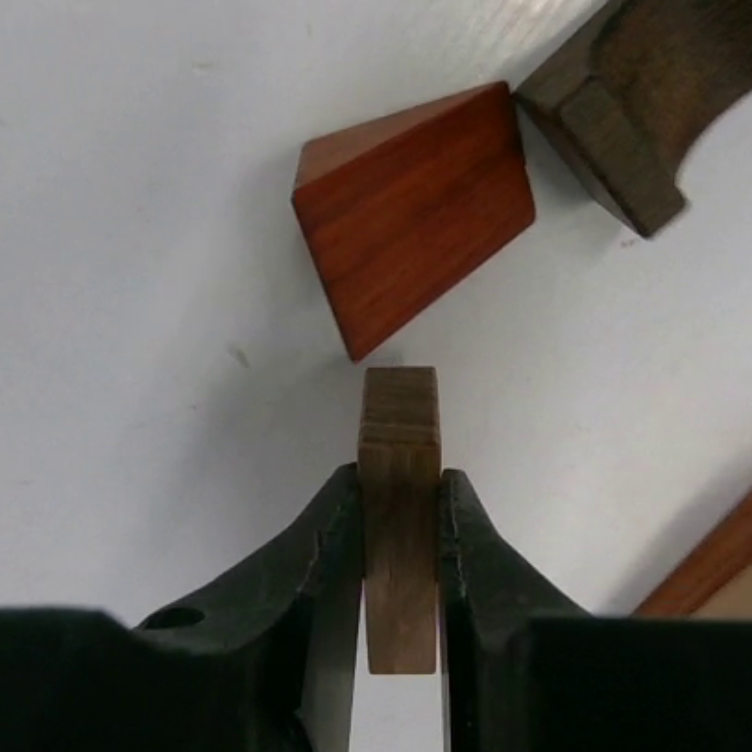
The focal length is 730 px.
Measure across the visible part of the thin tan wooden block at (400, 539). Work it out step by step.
Actual span ≈ 6.4 cm
Opposite edges: (400, 368), (400, 673)
Span in the image = 673 - 368 = 305 px
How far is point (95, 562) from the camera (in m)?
0.183
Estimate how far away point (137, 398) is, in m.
0.163
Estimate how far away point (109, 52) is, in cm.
12.9
